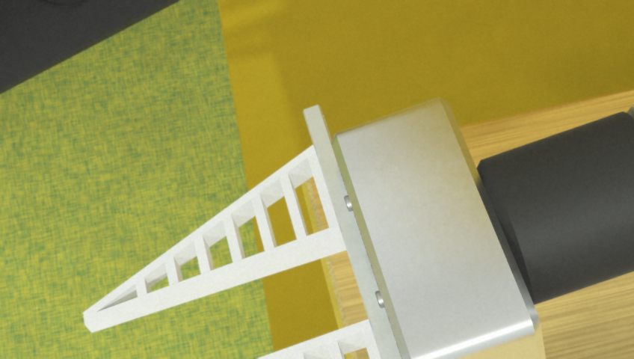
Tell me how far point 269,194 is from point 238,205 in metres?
0.01

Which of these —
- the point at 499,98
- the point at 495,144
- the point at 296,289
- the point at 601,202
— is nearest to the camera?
the point at 601,202

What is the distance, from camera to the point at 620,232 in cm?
31.6

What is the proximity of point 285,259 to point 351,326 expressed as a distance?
3.5cm

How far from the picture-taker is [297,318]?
1.23 meters

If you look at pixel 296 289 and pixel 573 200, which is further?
pixel 296 289

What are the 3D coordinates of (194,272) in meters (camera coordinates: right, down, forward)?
(-0.153, 0.117, 1.422)

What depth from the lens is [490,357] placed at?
304 mm

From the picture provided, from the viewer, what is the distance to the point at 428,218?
321 mm

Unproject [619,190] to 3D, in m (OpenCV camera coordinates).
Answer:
(0.084, 0.003, 0.314)

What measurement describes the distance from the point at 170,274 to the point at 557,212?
121 millimetres

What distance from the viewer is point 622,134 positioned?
1.056 ft

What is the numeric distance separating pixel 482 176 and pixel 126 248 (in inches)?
45.25

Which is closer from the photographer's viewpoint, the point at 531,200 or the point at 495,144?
the point at 531,200

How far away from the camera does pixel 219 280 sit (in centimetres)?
35.0

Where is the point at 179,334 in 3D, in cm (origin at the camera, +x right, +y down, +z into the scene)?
(-16.8, 19.0, 138.7)

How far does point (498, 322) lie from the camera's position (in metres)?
0.30

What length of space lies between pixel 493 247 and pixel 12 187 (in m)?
1.25

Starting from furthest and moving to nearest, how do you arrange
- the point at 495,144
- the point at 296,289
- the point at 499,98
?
1. the point at 296,289
2. the point at 499,98
3. the point at 495,144

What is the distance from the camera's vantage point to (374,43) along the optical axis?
2.521 feet

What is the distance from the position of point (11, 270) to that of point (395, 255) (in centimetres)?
118.6

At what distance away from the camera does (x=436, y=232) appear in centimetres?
31.8

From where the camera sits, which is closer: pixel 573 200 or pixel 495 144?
pixel 573 200
